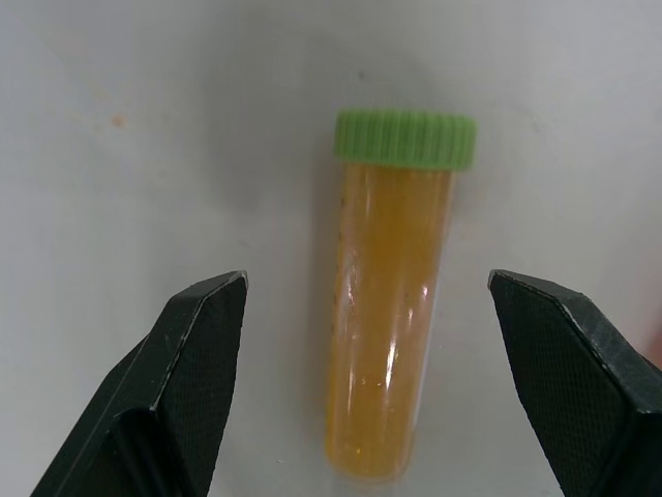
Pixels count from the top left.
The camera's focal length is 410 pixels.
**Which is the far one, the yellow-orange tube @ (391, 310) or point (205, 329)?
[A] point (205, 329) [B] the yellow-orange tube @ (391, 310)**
B

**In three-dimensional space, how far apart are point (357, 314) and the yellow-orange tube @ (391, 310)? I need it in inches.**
0.4 in

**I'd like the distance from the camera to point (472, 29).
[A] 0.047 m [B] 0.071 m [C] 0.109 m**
C

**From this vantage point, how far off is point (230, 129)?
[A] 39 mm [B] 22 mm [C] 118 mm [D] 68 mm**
C

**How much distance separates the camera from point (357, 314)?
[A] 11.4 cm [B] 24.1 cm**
A

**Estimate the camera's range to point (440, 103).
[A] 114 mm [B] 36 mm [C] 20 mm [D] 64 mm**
A

